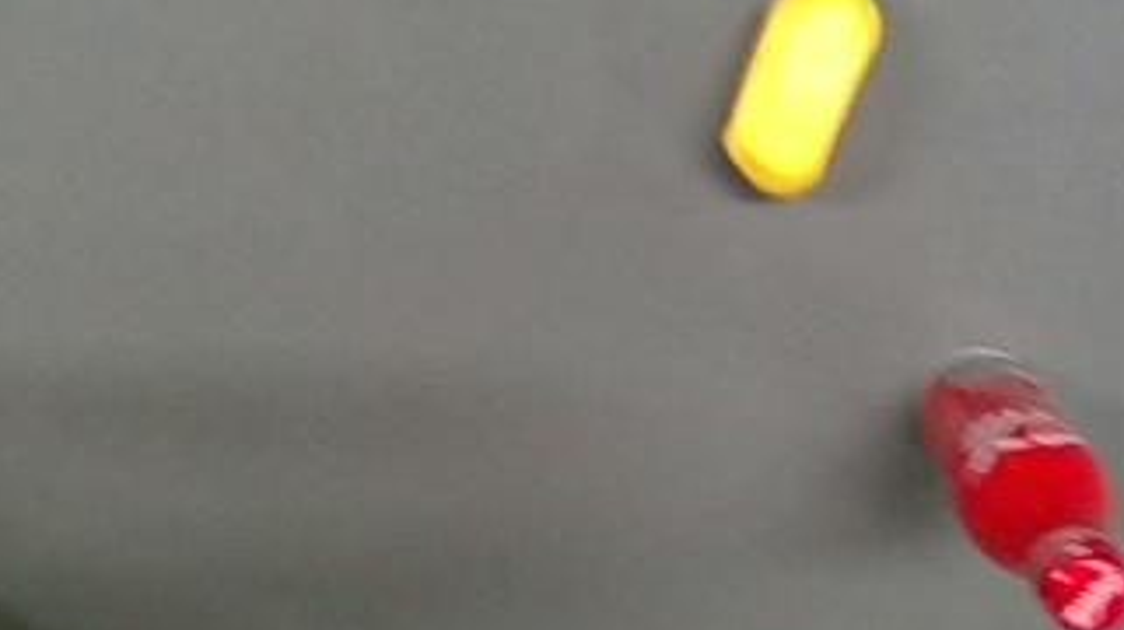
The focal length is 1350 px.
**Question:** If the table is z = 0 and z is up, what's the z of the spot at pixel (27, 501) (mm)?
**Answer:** 0 millimetres

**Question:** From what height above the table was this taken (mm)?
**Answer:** 547 millimetres

